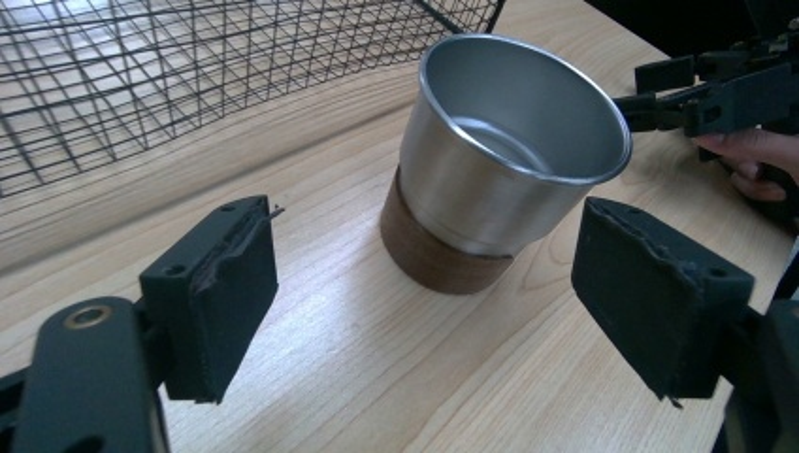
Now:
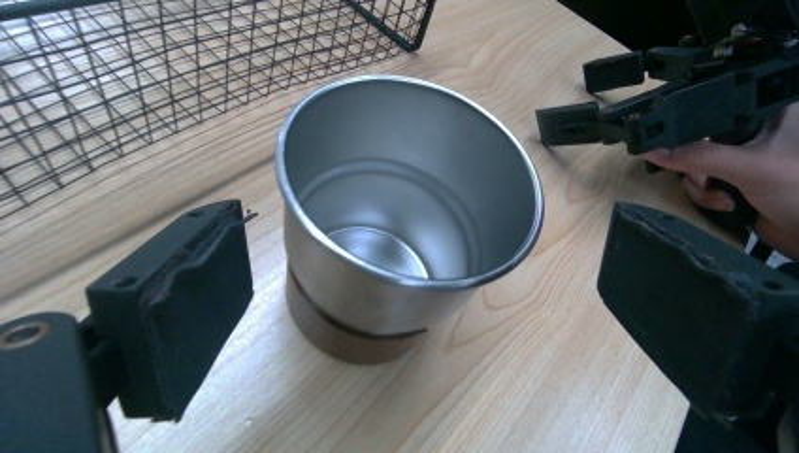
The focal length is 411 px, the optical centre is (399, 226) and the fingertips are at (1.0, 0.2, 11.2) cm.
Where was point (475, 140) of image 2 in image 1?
[565, 97]
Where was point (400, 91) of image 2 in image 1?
[503, 51]
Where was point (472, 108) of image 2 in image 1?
[566, 68]
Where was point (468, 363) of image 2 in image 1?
[539, 304]
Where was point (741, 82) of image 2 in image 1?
[796, 72]
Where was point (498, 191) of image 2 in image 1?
[582, 141]
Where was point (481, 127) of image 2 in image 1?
[573, 85]
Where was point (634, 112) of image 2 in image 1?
[692, 98]
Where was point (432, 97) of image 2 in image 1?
[530, 58]
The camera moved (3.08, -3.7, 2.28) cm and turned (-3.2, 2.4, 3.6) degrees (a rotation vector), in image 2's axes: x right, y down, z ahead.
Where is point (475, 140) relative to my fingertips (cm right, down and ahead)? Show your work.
In image 1: (565, 97)
Lens distortion: small
Corrected for the turn = (565, 97) rotated by (3.2, -2.4, -3.6) degrees = (539, 64)
Disparity in y = 64 − 140 = -76 px
Pixels from centre = 64 − 226 = -162 px
Depth = (focal length × move down − pixels from centre × move ahead) / disparity = (411 × (-3.7) − (-162) × 2.28) / (-76) = (-1520.7 − (-369.36)) / (-76) = -1151.34 / (-76) = 15.1 cm
Right of the camera = (x − centre x) × depth / focal length = (475 − 399) × 15.1 / 411 = 2.8 cm
Down from the camera = (y − centre y) × depth / focal length = (140 − 226) × 15.1 / 411 = -3.2 cm
Offset = (right, down, depth) − fingertips = (2.8, -3.2, 15.1) − (1.0, 0.2, 11.2) = (1.8, -3.4, 3.9) cm
Between the fingers? no
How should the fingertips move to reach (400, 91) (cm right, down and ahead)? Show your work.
In image 1: (503, 51)
Lens distortion: small
Corrected for the turn = (503, 51) rotated by (3.2, -2.4, -3.6) degrees = (475, 19)
Disparity in x = 475 − 400 = 75 px
Pixels from centre = 475 − 399 = 76 px
Depth = (focal length × move right − pixels from centre × move ahead) / disparity = (411 × 3.08 − 76 × 2.28) / 75 = (1265.88 − 173.28) / 75 = 1092.6 / 75 = 14.6 cm
Right of the camera = (x − centre x) × depth / focal length = (400 − 399) × 14.6 / 411 = 0.0 cm
Down from the camera = (y − centre y) × depth / focal length = (91 − 226) × 14.6 / 411 = -4.8 cm
Offset = (right, down, depth) − fingertips = (0.0, -4.8, 14.6) − (1.0, 0.2, 11.2) = (-1.0, -5.0, 3.4) cm
Between the fingers? no
